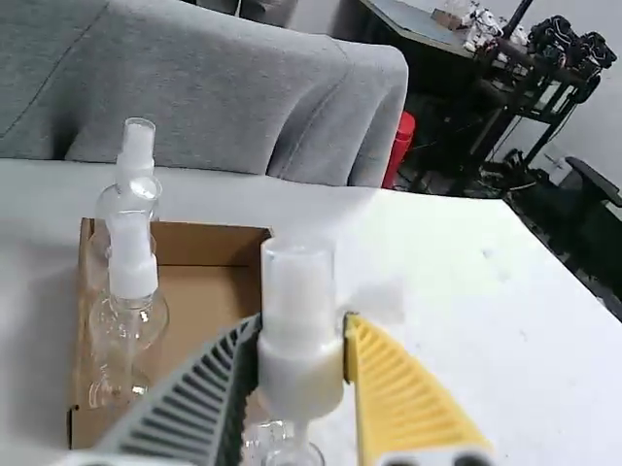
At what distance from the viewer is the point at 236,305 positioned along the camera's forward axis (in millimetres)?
350

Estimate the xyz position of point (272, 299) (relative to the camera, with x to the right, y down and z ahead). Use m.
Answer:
(-0.007, 0.018, 0.108)

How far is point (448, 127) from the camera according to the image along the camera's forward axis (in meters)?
1.553

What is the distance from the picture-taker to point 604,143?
4.879 feet

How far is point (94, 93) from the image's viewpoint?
1.205ft

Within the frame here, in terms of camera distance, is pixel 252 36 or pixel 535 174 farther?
pixel 535 174

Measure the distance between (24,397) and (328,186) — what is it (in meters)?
0.349

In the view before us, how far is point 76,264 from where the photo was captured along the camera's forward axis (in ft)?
1.080

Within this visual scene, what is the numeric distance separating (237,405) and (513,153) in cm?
181.0

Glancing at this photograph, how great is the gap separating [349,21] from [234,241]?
1.565 meters

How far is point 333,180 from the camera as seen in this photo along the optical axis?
510 mm

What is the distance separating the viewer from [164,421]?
8.2cm

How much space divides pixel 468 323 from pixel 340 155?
21.9cm

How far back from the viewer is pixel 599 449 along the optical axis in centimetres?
38.3

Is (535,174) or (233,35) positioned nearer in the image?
(233,35)

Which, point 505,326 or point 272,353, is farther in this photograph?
point 505,326

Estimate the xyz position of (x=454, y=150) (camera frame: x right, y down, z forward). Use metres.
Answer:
(0.545, -0.279, 1.586)

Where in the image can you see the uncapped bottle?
(282, 448)
